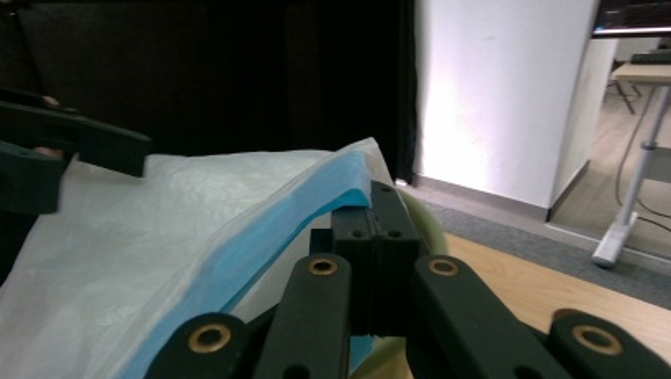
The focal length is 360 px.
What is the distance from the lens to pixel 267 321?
63 mm

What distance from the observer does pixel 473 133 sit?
1781 mm

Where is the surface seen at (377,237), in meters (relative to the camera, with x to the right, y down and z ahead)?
(0.009, 0.011, 0.079)

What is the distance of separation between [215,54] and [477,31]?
1.13 meters

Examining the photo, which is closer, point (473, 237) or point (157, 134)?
point (157, 134)

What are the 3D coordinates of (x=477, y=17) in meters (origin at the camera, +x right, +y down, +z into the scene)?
(0.620, -0.757, 1.560)

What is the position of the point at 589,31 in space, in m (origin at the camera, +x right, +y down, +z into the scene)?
(0.978, -0.608, 1.373)

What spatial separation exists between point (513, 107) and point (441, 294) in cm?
178.6

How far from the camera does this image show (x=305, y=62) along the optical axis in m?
1.55

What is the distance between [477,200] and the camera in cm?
189.4

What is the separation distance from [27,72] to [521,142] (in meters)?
1.83

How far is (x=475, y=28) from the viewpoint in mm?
1583

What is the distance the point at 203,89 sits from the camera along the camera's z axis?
126.8cm

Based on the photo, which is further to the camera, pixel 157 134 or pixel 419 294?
pixel 157 134

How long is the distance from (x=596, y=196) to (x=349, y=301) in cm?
227.1

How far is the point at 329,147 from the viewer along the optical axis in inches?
69.14

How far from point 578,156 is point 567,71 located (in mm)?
641

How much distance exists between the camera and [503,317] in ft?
0.18

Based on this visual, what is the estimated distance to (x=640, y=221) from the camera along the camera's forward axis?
1.67 m

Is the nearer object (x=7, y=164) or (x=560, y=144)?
(x=7, y=164)

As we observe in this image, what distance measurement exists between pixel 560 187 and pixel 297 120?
1312mm

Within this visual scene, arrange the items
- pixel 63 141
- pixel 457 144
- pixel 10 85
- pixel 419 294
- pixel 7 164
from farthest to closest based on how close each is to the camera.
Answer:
pixel 457 144, pixel 10 85, pixel 63 141, pixel 7 164, pixel 419 294

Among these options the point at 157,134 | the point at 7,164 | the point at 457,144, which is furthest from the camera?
the point at 457,144
